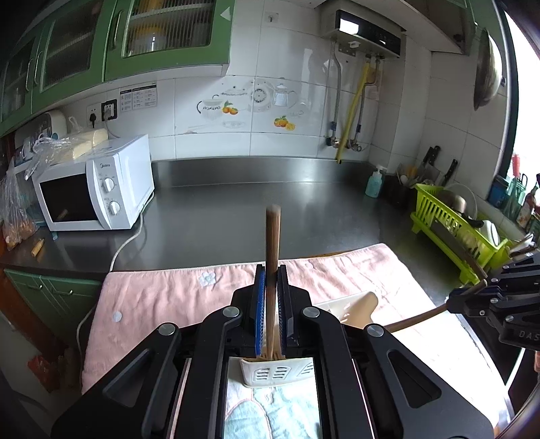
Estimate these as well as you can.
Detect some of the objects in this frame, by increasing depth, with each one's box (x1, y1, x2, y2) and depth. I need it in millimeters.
white plastic basket: [240, 292, 378, 388], 265 mm
pink towel: [83, 244, 433, 391], 330 mm
green dish rack: [410, 184, 508, 284], 611 mm
teal soap bottle: [365, 165, 386, 198], 913 mm

